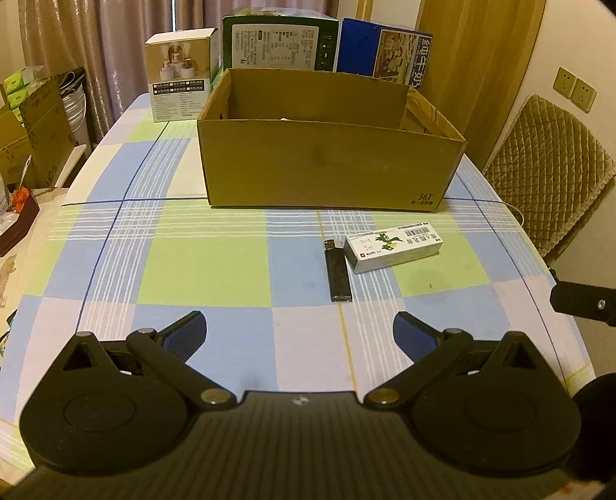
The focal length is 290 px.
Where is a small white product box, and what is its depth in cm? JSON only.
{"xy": [394, 245], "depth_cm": 32.6}
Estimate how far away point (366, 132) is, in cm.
30.3
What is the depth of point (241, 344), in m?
0.259
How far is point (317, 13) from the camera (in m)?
0.467
